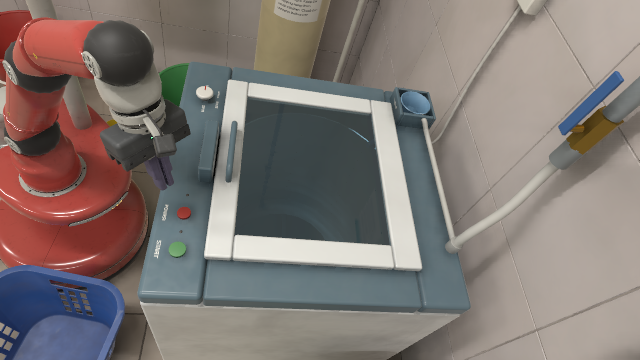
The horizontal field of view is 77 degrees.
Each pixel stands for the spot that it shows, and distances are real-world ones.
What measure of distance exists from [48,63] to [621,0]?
85.6 centimetres

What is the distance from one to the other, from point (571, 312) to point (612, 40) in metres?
0.432

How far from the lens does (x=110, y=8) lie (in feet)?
5.884

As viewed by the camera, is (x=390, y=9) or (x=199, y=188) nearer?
(x=199, y=188)

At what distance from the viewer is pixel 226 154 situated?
0.790m

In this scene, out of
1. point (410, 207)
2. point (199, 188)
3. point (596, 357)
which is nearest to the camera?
point (596, 357)

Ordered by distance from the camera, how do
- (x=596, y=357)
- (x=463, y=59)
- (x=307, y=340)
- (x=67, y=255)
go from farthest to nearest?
1. (x=67, y=255)
2. (x=463, y=59)
3. (x=307, y=340)
4. (x=596, y=357)

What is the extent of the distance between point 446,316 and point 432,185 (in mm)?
273

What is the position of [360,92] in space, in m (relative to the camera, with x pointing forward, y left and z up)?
(1.009, -0.101, 0.218)

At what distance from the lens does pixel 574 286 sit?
0.651 m

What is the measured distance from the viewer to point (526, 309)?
0.749m

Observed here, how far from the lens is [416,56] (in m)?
1.353

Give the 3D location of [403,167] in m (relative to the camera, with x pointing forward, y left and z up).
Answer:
(0.898, -0.185, 0.028)

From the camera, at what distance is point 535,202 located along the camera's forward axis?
754 millimetres

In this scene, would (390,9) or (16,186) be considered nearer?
(16,186)

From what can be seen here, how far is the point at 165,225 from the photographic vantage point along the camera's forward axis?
2.289ft

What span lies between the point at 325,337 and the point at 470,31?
0.825 metres

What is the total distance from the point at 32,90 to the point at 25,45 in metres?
0.137

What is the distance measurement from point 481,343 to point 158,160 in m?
0.747

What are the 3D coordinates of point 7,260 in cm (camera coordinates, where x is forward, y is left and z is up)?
(128.8, 99.3, -25.6)

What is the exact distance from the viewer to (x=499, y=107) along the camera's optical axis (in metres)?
0.887

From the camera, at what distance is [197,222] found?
714 millimetres

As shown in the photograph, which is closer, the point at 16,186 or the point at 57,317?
the point at 16,186
